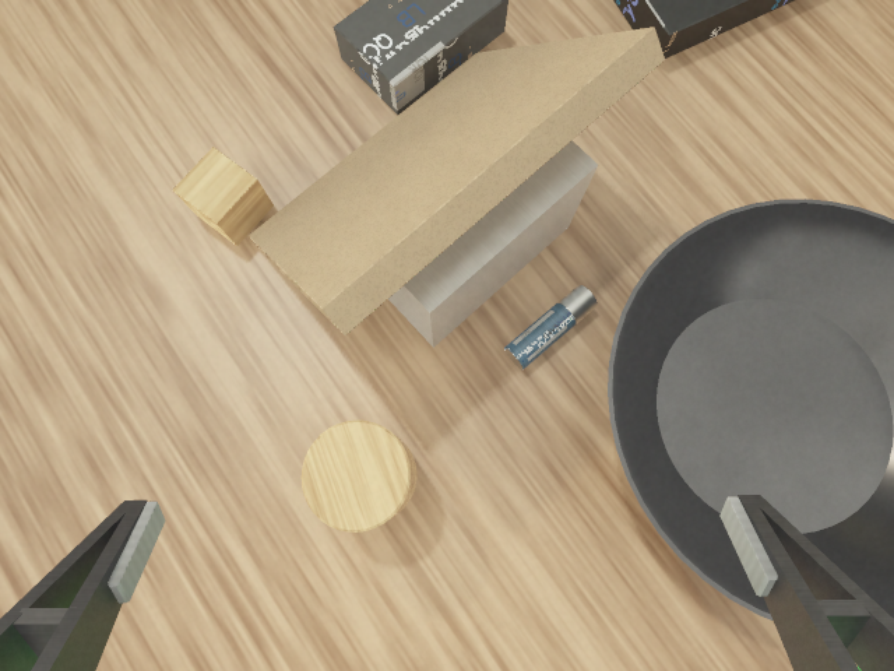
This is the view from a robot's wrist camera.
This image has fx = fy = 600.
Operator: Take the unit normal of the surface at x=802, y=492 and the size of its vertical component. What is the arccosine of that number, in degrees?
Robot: 0
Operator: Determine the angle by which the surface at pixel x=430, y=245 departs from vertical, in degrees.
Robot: 47
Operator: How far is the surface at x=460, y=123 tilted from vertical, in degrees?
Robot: 43
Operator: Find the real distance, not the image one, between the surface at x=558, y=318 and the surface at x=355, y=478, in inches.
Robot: 5
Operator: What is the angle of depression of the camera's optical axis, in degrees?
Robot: 77
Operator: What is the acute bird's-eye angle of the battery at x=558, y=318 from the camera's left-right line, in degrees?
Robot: 40
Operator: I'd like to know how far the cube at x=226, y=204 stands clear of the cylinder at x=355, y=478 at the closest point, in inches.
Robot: 5
